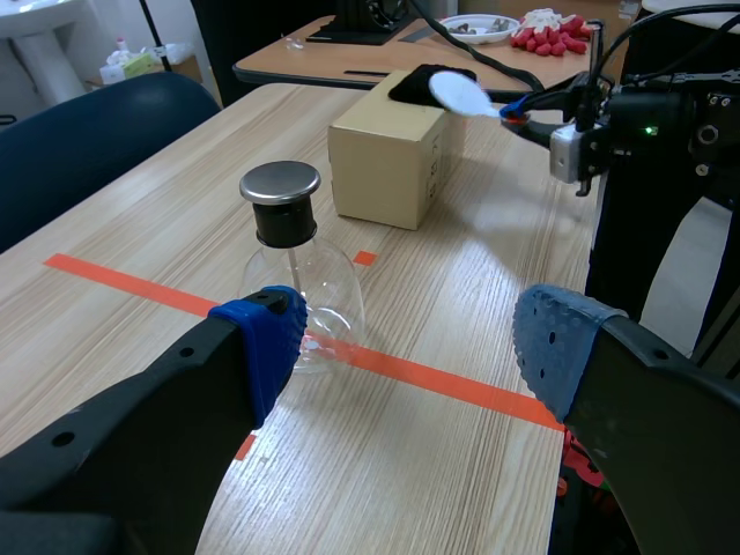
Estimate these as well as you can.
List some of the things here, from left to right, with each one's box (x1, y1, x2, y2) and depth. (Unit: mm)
1. dark blue chair: [0, 73, 220, 252]; 588 mm
2. clear glass bottle: [239, 161, 365, 373]; 297 mm
3. beige cardboard box: [328, 72, 465, 230]; 437 mm
4. black cloth: [388, 65, 476, 108]; 474 mm
5. white plate: [441, 14, 519, 44]; 973 mm
6. red and white glove: [511, 8, 591, 57]; 842 mm

